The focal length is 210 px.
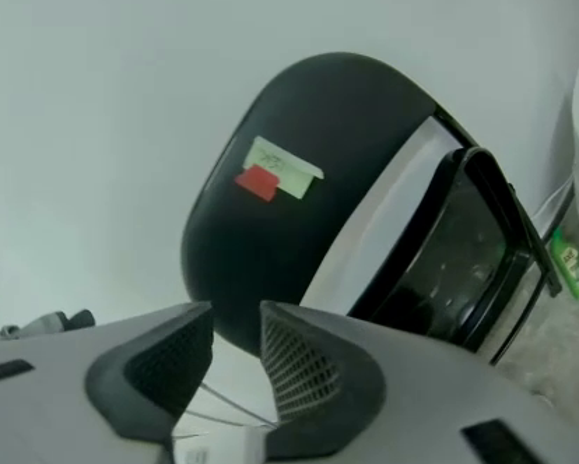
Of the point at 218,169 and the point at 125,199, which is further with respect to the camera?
the point at 125,199

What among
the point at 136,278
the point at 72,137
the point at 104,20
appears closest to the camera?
the point at 104,20

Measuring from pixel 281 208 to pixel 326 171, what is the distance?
7.3 centimetres

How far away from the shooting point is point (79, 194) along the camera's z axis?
28.8 cm

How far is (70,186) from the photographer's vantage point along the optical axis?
275 mm

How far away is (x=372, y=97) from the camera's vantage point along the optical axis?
0.798 ft

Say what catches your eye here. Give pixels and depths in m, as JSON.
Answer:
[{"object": "pale green sticker", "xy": [286, 167], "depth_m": 0.251}, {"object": "red sticker", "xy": [260, 180], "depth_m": 0.251}]

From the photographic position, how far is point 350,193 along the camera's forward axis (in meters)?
0.279

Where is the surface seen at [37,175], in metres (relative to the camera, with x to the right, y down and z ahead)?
(-0.547, -0.106, 0.244)

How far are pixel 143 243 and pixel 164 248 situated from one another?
48 millimetres

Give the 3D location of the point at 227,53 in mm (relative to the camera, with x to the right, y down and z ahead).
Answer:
(-74, -247, 222)

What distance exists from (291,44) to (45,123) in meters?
0.485

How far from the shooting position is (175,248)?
1.229 ft

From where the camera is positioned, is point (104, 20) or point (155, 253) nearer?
point (104, 20)

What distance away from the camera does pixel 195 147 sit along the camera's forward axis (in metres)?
0.284

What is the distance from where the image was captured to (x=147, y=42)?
0.187 m

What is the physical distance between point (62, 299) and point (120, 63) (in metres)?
0.735

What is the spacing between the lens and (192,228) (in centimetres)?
26.0
